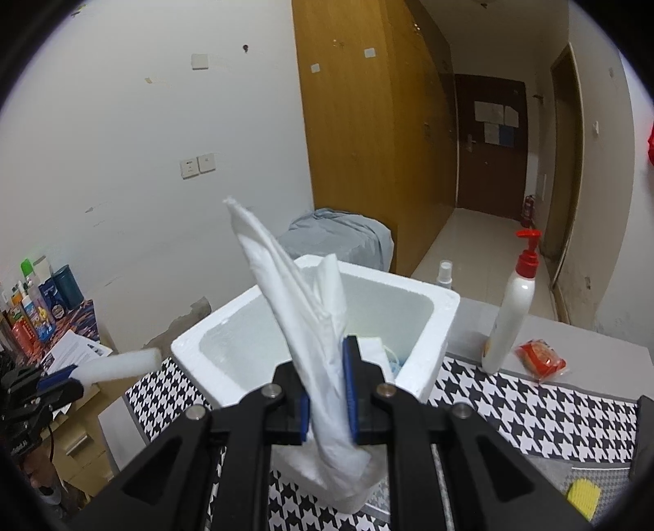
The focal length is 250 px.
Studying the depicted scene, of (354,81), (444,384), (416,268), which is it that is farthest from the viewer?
(416,268)

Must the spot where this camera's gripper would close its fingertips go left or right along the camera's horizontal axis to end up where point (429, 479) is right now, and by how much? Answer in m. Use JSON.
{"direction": "right", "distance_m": 0.023}

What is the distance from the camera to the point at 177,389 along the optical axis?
0.31 metres

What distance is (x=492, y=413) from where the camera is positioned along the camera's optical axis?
228mm

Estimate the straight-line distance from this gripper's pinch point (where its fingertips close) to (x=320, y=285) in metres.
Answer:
0.04

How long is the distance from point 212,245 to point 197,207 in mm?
208

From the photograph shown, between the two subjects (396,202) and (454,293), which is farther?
(396,202)

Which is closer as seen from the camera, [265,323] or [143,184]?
[265,323]

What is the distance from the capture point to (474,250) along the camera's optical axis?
7.094 ft

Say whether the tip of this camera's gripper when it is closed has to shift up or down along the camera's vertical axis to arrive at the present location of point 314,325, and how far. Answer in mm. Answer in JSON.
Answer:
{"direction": "up", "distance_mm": 18}

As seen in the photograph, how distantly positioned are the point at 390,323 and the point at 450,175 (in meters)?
3.10

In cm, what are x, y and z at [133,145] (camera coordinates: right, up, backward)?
(-76.0, 51.9, -65.2)

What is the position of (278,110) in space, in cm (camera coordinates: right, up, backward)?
(-27.9, 94.8, -116.4)

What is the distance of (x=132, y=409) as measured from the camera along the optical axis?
0.26m

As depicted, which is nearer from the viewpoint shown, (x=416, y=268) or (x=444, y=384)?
(x=444, y=384)

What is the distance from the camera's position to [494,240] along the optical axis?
2.32 meters

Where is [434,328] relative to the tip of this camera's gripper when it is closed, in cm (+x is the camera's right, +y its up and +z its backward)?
(7.4, 0.1, -3.2)

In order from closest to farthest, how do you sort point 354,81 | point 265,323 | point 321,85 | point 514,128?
point 265,323, point 354,81, point 321,85, point 514,128

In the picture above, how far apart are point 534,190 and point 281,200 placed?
11.096 feet

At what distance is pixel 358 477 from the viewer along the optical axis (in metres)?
0.07

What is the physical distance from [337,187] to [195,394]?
140.6cm

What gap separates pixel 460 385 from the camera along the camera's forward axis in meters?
0.28

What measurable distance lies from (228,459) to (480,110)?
12.772ft

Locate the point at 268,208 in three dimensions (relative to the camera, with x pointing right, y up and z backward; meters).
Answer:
(-0.330, 0.390, -1.333)

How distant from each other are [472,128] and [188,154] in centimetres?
346.7

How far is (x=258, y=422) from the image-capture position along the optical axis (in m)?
0.06

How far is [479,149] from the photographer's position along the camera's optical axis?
2.67 m
